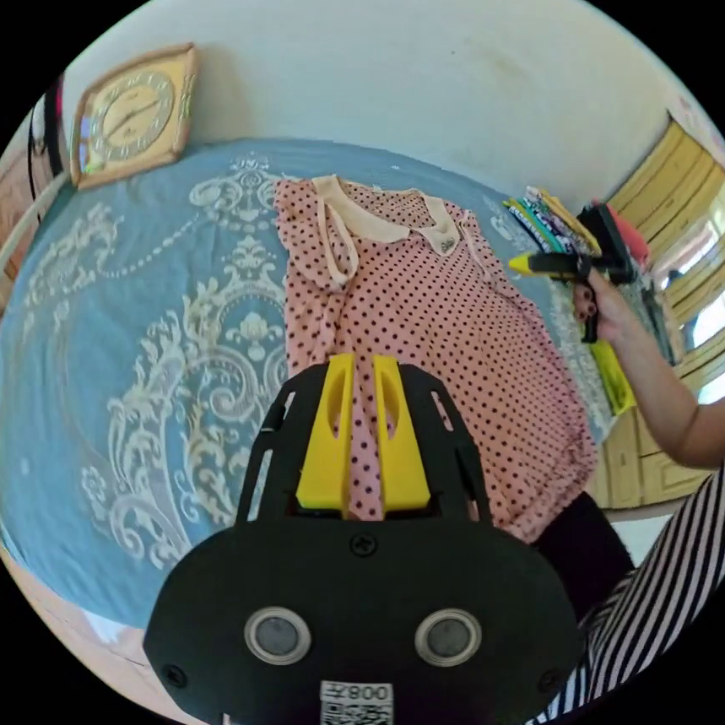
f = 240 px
camera to the spot at [271, 262] distance pls
Use a full sentence. Looking through the camera, the spot at [271, 262] is about 30.0 cm away.
Give me the range from the camera to the spot at [334, 159]. Use a full sentence. The camera's distance to the spot at [334, 159] comes out to 47.1 cm.
The spot at [422, 285] closer than 71 cm to the lens? Yes
distance camera the spot at [570, 322]
Use a full sentence. Seen from the camera, the spot at [570, 322] lies at a depth of 50.0 cm.
Given 2 cm, is the spot at [455, 536] nearer the camera than that? No
What's the depth of the spot at [264, 320] in this frame? Use a full sentence. Looking through the camera, the spot at [264, 320] is about 26.4 cm away.
